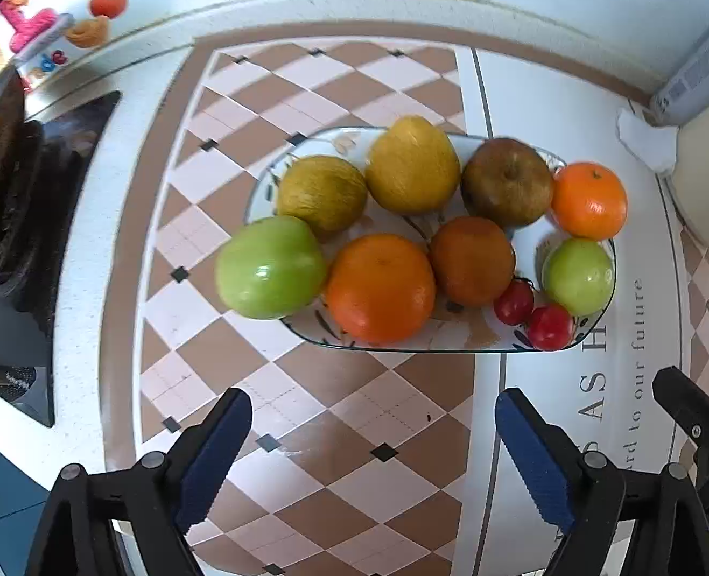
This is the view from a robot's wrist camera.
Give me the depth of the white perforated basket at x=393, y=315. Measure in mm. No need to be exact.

not found

